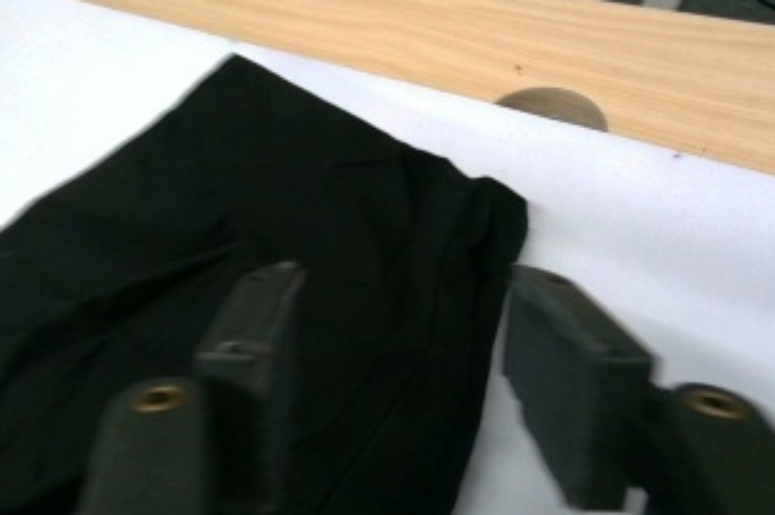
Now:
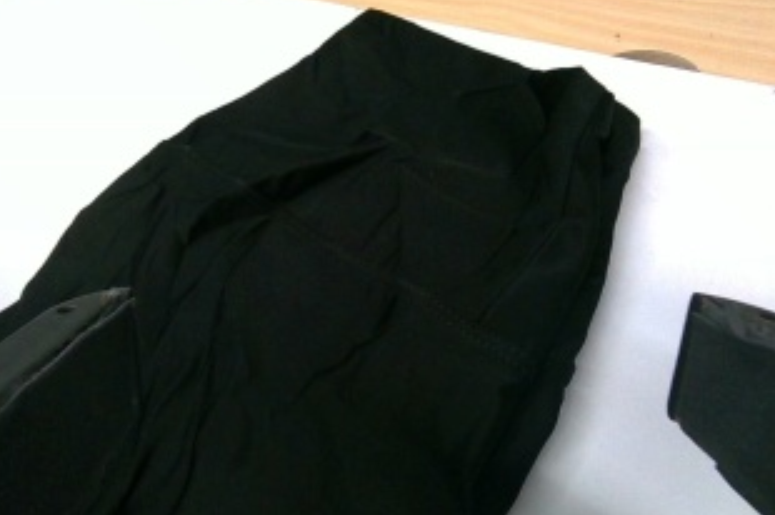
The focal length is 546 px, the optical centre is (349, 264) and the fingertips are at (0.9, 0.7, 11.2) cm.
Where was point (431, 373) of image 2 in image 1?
out of view
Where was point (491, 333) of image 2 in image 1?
out of view
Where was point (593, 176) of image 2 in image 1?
[464, 290]
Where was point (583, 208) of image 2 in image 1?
[451, 337]
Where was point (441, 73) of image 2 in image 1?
[310, 139]
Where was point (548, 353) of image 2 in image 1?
out of view
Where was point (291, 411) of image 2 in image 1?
out of view
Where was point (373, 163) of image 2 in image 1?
[225, 267]
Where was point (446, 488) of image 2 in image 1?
out of view
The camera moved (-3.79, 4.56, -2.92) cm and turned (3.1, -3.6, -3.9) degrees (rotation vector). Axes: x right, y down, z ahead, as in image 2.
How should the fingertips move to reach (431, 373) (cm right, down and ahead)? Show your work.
Match in image 1: out of view, so can't triangulate
Depth ≈ 14.8 cm
Right of the camera = (x - centre x) · depth / focal length = (431 - 349) · 14.8 / 546 = 2.2 cm
Down from the camera = (y - centre y) · depth / focal length = (373 - 264) · 14.8 / 546 = 3.0 cm
Offset = (right, down, depth) - fingertips = (2.2, 3.0, 14.8) - (0.9, 0.7, 11.2) = (1.3, 2.3, 3.6) cm
Would the fingertips close on that exact spot? no
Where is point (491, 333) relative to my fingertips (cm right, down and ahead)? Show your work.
Match in image 1: out of view, so can't triangulate
Depth ≈ 14.7 cm
Right of the camera = (x - centre x) · depth / focal length = (491 - 349) · 14.7 / 546 = 3.8 cm
Down from the camera = (y - centre y) · depth / focal length = (333 - 264) · 14.7 / 546 = 1.9 cm
Offset = (right, down, depth) - fingertips = (3.8, 1.9, 14.7) - (0.9, 0.7, 11.2) = (2.9, 1.2, 3.5) cm
Would the fingertips close on that exact spot? no
